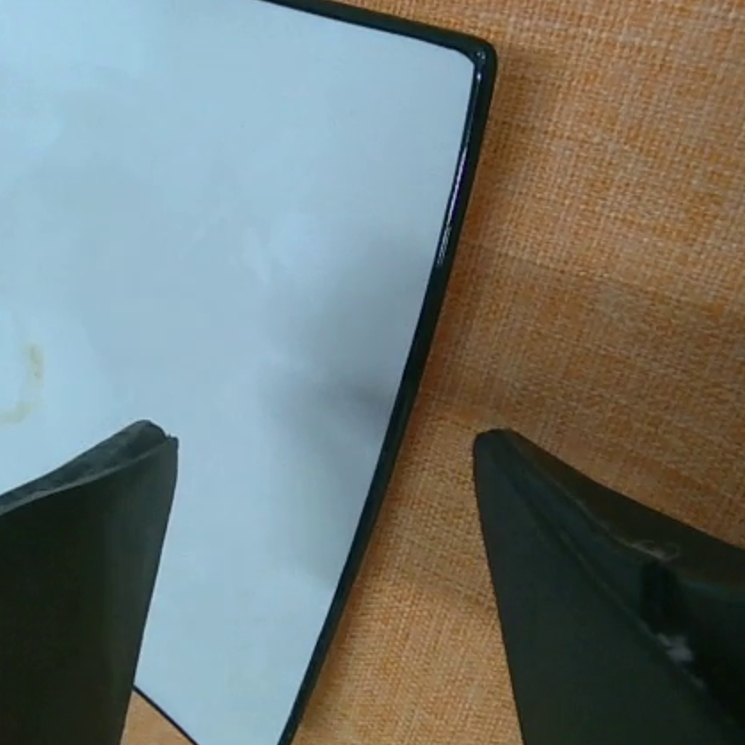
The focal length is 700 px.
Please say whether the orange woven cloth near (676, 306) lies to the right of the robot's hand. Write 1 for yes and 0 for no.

1

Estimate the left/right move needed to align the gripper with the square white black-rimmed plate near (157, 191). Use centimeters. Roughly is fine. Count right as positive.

-4

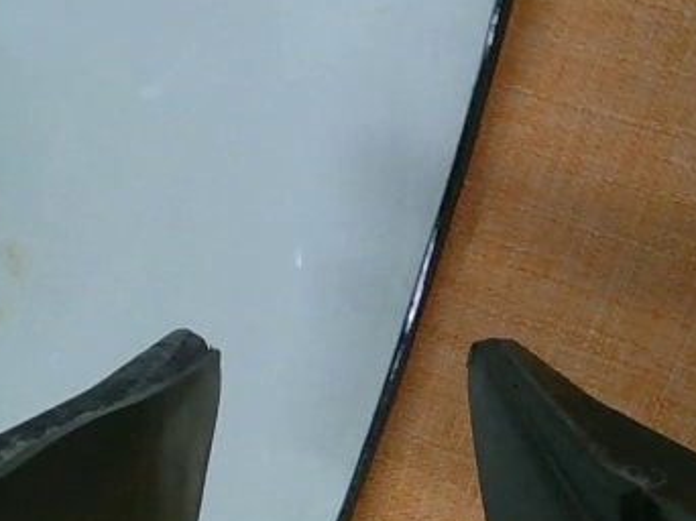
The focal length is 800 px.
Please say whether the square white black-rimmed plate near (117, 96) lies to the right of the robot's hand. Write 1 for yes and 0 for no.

0

